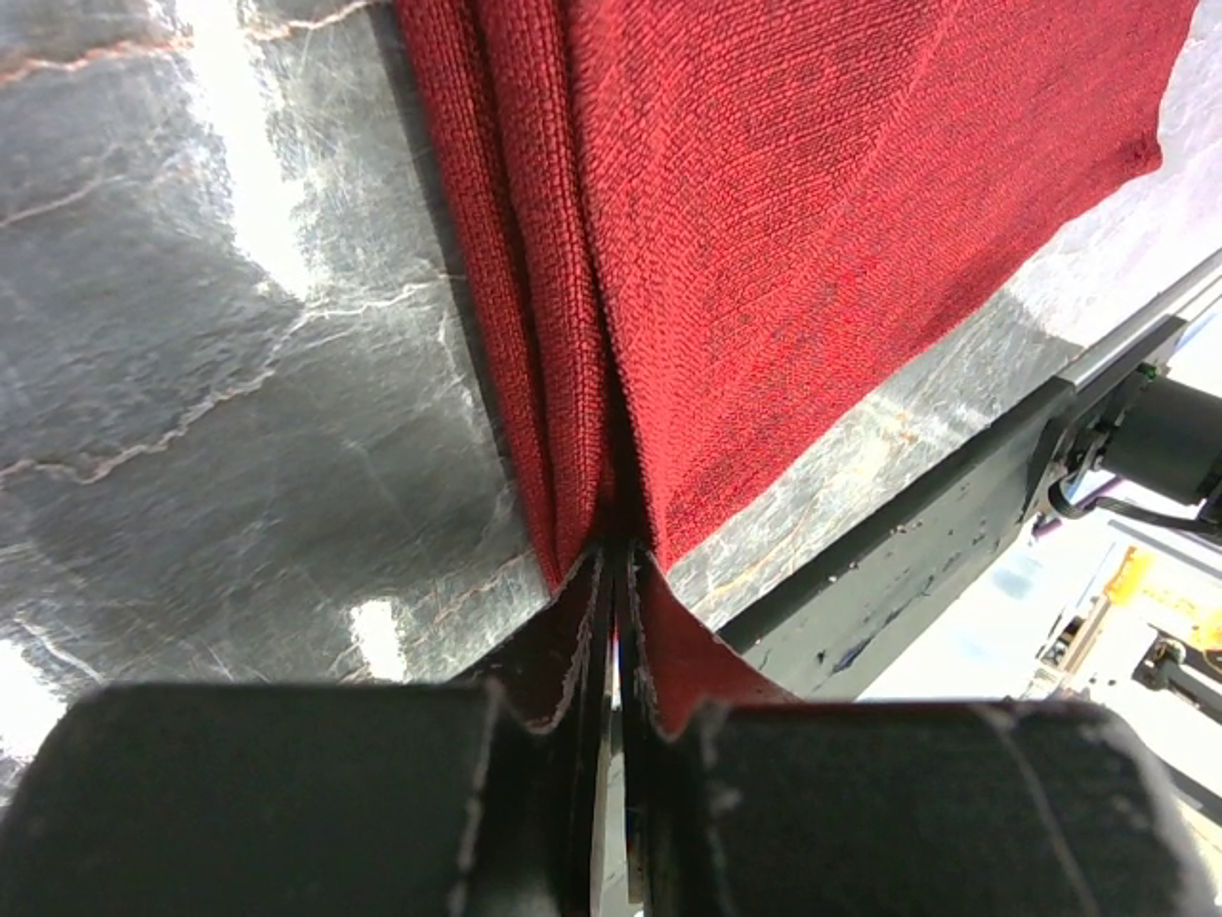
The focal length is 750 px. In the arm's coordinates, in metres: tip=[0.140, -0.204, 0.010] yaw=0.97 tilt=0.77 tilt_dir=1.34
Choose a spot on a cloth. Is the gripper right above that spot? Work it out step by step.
Cloth: at (728, 209)
Spot straight below the gripper: (591, 539)
Offset right in the image ≈ 0.027 m
Offset up in the image ≈ 0.063 m
Image right, in the arm's axes = (cos(yaw), sin(yaw)) = (cos(0.97), sin(0.97)) = (0.565, 0.825)
Image up, in the arm's axes = (-sin(yaw), cos(yaw)) = (-0.825, 0.565)
Move = offset right × image right + offset up × image up = 0.027 × (0.565, 0.825) + 0.063 × (-0.825, 0.565) = (-0.037, 0.058) m
Goal = tip + move = (0.140, -0.204) + (-0.037, 0.058) = (0.103, -0.146) m
Length of the move = √((-0.037)² + 0.058²) = 0.069 m
Lined up (within 0.02 m)? 0.069 ≥ 0.02, so no
